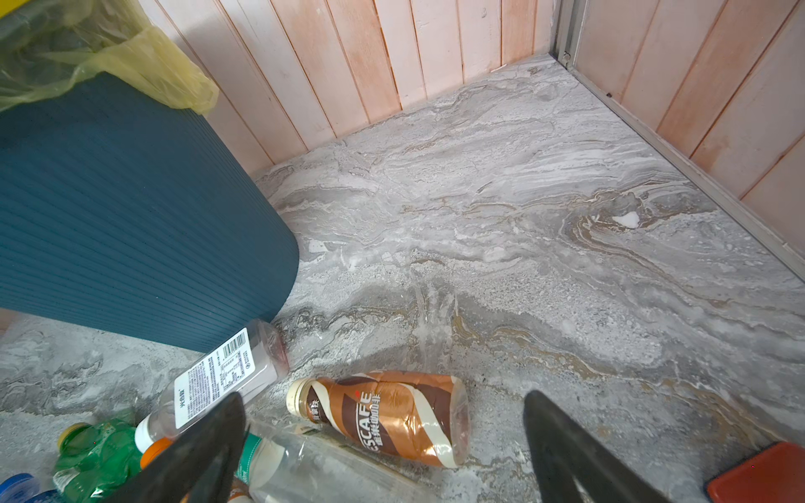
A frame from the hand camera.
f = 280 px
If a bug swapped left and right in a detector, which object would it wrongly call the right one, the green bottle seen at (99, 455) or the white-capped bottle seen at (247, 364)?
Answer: The green bottle
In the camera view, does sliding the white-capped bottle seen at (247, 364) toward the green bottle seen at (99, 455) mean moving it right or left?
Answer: Left
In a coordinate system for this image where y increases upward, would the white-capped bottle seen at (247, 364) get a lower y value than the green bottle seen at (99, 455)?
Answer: No
